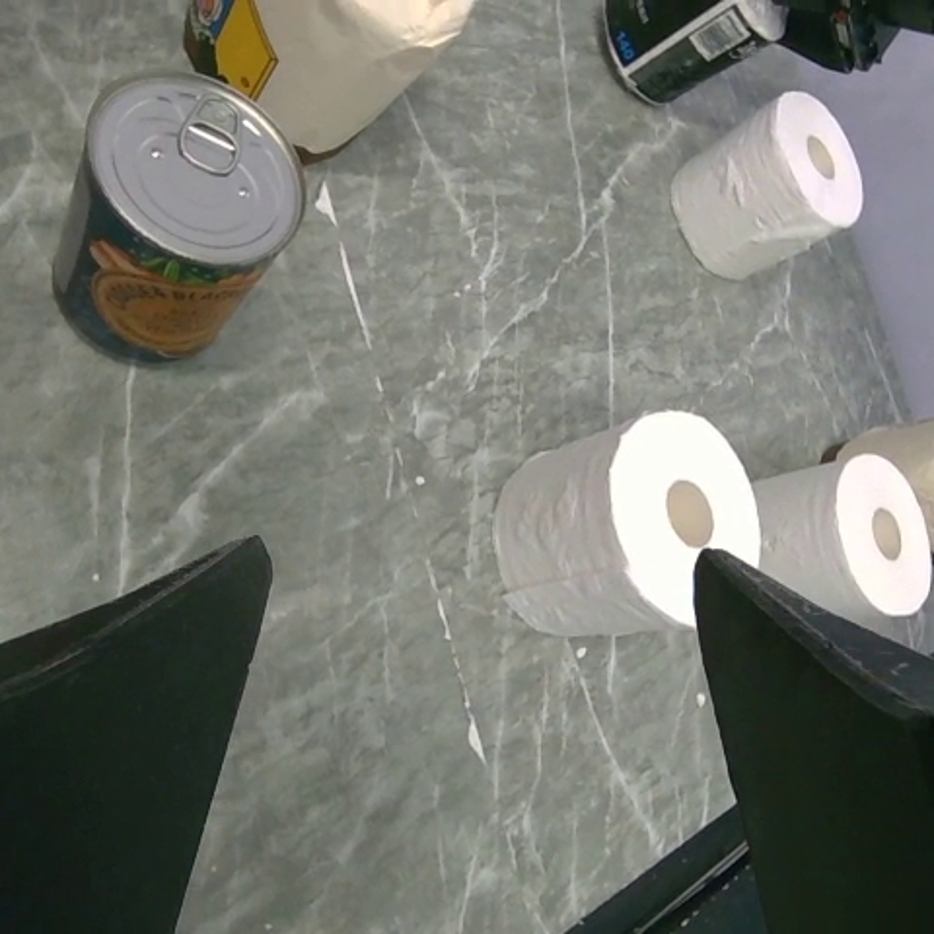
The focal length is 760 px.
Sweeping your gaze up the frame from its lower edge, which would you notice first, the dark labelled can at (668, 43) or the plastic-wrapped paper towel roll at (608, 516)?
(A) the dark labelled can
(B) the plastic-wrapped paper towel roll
B
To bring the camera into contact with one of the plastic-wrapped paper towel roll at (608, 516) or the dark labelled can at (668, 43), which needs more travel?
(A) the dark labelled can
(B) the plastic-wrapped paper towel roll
A
